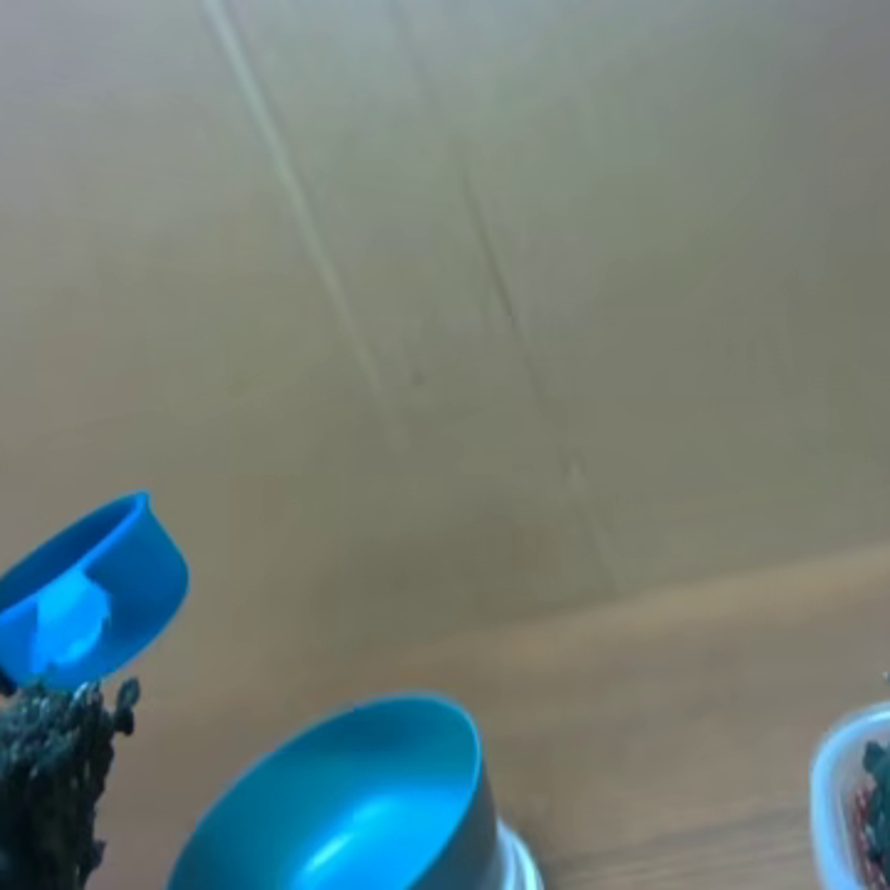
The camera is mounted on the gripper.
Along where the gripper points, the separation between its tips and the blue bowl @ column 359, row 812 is 10.2 in.
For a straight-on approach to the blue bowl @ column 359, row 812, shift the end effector 3.4 in left and 12.4 in down.
